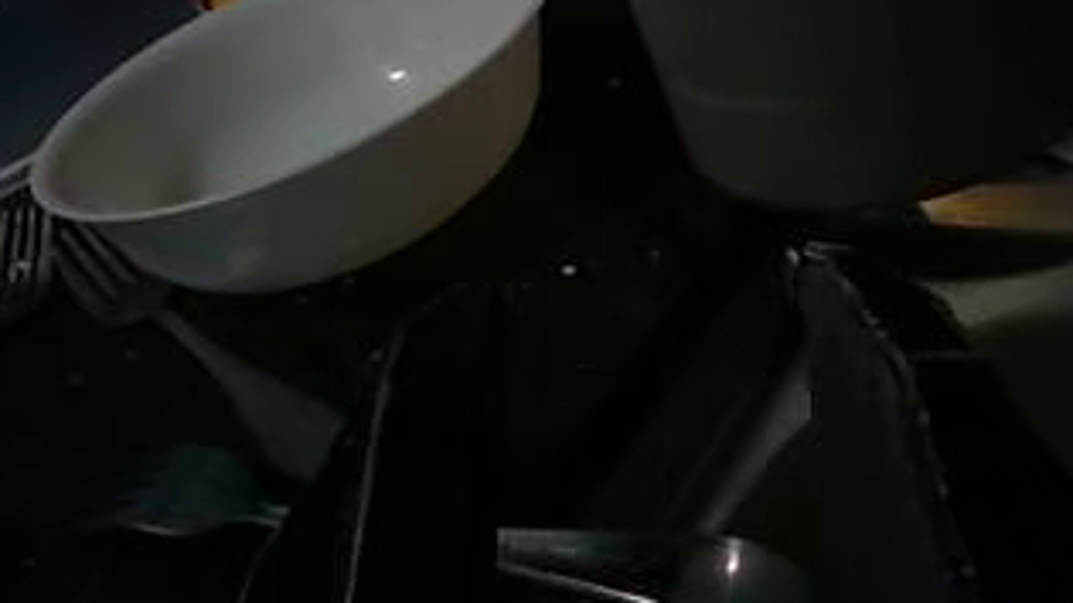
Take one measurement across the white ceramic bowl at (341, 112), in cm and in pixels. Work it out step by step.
Real size ≈ 12.2 cm
Endpoints: (103, 226), (536, 19)
Apparent size = √((536 − 103)² + (226 − 19)²) = 480 px
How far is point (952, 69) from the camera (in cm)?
29.8
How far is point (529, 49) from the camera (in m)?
0.360
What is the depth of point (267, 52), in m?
0.449
